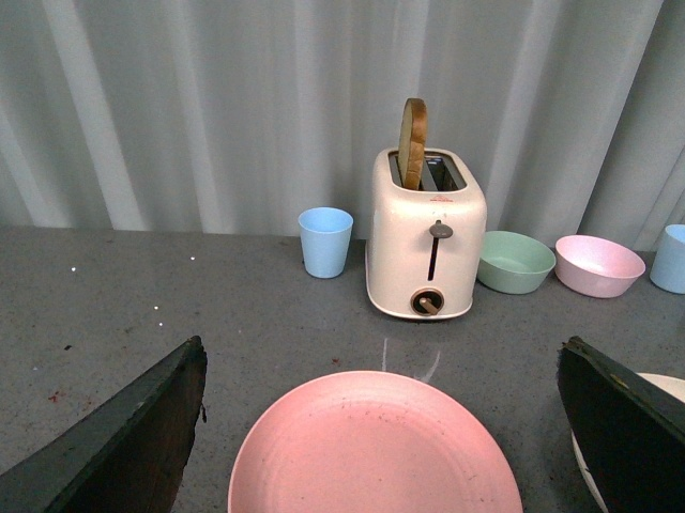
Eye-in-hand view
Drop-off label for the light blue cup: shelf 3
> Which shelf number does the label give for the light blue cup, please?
Shelf 3.
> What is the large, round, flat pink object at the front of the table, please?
A pink plate.
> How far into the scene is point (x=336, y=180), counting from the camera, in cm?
approx. 70.1 centimeters
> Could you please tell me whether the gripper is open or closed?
The gripper is open, with its two fingers wide apart.
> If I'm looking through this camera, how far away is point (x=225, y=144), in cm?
approx. 66.2 centimeters
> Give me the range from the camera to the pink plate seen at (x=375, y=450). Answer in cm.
approx. 39.2 centimeters
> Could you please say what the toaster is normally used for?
It is normally used for browning slices of bread with heat.
